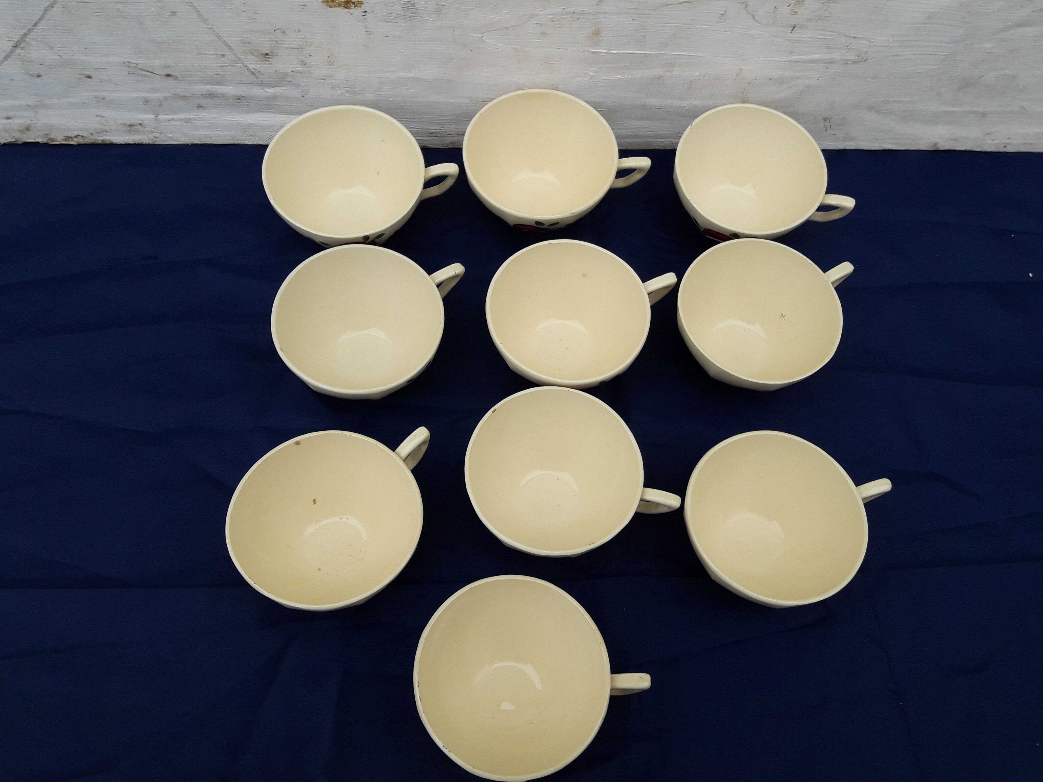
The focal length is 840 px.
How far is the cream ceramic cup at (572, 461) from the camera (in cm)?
49.6
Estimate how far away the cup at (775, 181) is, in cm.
57.1
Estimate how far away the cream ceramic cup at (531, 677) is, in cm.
45.3
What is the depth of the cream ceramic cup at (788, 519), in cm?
49.3
